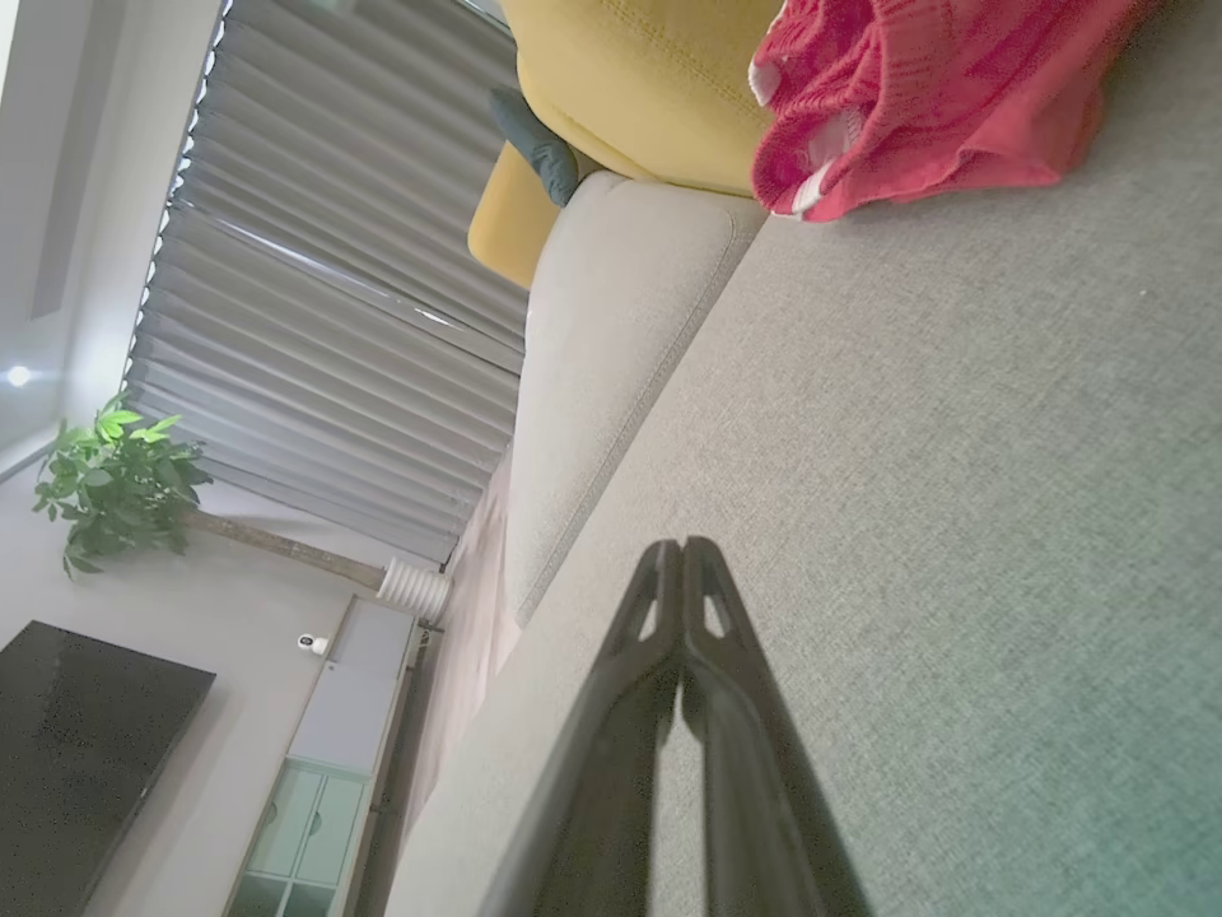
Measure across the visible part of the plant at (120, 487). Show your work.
Actual size ≈ 64.8 cm
Edge pixels: (89, 425), (152, 549)
Apparent size = √((152 − 89)² + (549 − 425)²) = 139 px
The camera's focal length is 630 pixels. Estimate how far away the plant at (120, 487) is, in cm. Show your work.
Depth = focal length × actual size / apparent size = 630 × 64.8 / 139 = 293.7 cm
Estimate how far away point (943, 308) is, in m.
0.196
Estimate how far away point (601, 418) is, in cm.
66.9
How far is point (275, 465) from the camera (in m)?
3.858
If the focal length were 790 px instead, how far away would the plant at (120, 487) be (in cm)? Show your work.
Depth = focal length × actual size / apparent size = 790 × 64.8 / 139 = 368.3 cm
